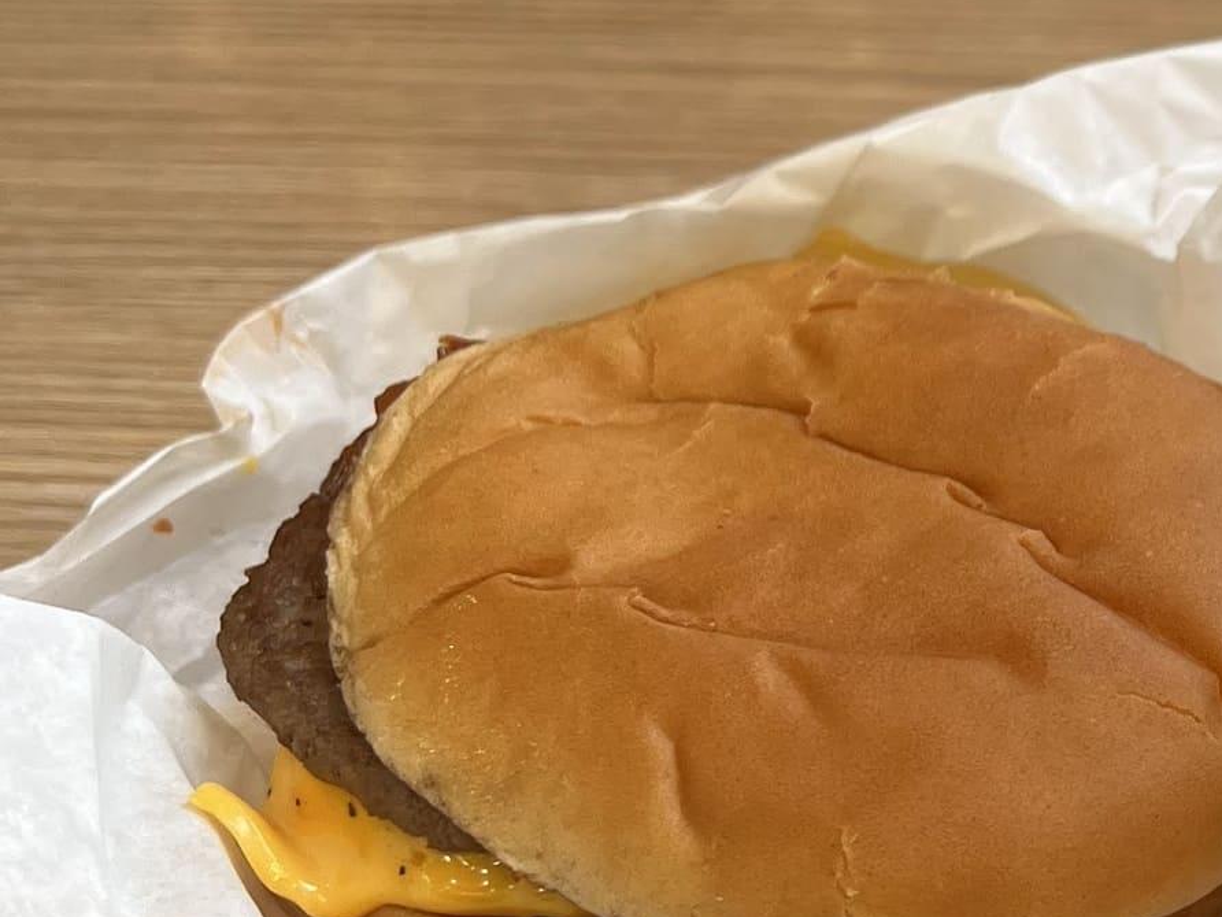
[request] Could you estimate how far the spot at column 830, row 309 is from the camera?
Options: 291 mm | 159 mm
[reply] 291 mm
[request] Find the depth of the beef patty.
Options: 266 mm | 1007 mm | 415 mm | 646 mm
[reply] 266 mm
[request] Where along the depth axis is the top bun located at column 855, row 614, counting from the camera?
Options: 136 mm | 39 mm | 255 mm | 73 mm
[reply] 255 mm
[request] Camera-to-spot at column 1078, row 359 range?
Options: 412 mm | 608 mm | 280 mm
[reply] 280 mm
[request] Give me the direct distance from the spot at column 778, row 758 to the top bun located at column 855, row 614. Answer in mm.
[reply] 18 mm
